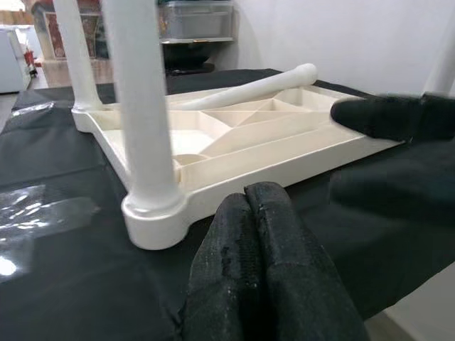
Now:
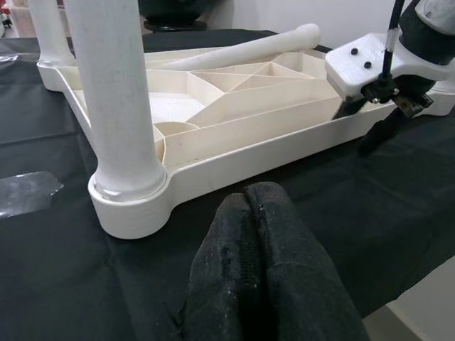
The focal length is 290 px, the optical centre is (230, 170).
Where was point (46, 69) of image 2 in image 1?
[79, 114]
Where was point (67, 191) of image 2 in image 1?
[103, 212]
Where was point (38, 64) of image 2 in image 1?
[73, 110]
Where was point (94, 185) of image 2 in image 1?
[127, 205]
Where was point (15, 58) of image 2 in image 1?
[51, 106]
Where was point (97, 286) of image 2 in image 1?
[130, 285]
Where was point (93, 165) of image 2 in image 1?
[121, 191]
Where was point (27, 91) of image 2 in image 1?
[62, 133]
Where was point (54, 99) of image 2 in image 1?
[85, 139]
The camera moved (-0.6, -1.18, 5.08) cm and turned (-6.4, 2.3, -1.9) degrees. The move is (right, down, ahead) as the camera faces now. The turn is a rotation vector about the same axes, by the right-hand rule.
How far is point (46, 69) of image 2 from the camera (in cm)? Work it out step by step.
Match in image 1: (79, 114)
Lens distortion: small
Without the rotation = (79, 114) rotated by (6.4, -2.3, 1.9) degrees = (62, 72)
Shift in x = 62 - 46 = 16 px
Pixels from centre = 62 - 230 = -168 px
Depth = (focal length * move right - pixels from centre * move ahead) / shift = (290 * (-0.6) - (-168) * 5.08) / 16 = (-174 - (-853.44)) / 16 = 679.44 / 16 = 42.5 cm
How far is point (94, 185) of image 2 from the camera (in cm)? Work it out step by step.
Match in image 1: (127, 205)
Lens distortion: small
Without the rotation = (127, 205) rotated by (6.4, -2.3, 1.9) degrees = (114, 169)
Shift in x = 114 - 94 = 20 px
Pixels from centre = 114 - 230 = -116 px
Depth = (focal length * move right - pixels from centre * move ahead) / shift = (290 * (-0.6) - (-116) * 5.08) / 20 = (-174 - (-589.28)) / 20 = 415.28 / 20 = 20.8 cm
